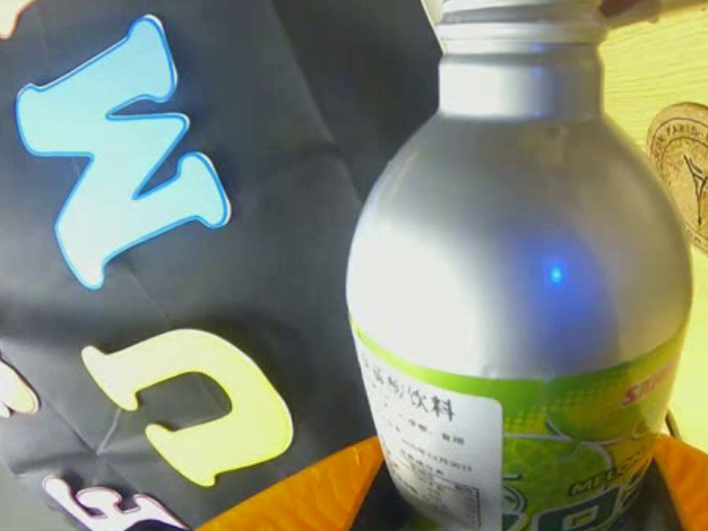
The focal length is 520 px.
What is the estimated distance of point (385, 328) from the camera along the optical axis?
0.273 feet

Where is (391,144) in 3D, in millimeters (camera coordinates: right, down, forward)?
(45, -181, 662)

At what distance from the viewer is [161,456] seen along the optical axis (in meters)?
0.797

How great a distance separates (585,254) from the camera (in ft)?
0.222

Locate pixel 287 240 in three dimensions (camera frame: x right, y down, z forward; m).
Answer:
(-0.091, -0.037, 0.697)

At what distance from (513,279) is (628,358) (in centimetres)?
2.5

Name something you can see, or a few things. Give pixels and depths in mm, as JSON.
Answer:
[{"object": "bottle", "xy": [517, 276], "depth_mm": 69}]

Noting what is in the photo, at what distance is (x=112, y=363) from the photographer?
761mm

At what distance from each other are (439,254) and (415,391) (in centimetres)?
2.8

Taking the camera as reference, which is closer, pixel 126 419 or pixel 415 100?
pixel 415 100

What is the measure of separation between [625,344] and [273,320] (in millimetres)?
675

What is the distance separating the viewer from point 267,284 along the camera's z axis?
0.711m

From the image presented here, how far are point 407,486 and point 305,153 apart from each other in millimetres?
611

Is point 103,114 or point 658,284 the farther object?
point 103,114

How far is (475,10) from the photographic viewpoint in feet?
0.226

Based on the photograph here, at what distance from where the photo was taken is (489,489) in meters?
0.089

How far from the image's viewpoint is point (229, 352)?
73.0cm

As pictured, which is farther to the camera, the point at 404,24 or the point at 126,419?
the point at 126,419
